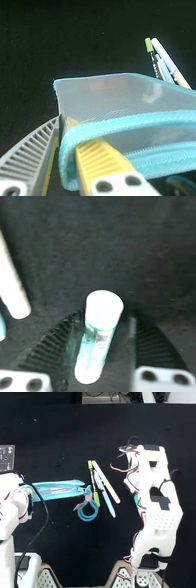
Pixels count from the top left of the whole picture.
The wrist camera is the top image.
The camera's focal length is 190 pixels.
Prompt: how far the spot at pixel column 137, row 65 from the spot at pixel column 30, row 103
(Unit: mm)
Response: 188 mm

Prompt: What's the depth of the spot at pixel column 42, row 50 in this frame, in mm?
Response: 309 mm

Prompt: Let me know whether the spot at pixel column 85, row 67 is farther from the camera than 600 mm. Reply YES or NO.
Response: NO

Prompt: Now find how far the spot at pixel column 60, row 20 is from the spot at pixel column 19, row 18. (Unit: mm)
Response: 74 mm

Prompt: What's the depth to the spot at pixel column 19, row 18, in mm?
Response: 318 mm

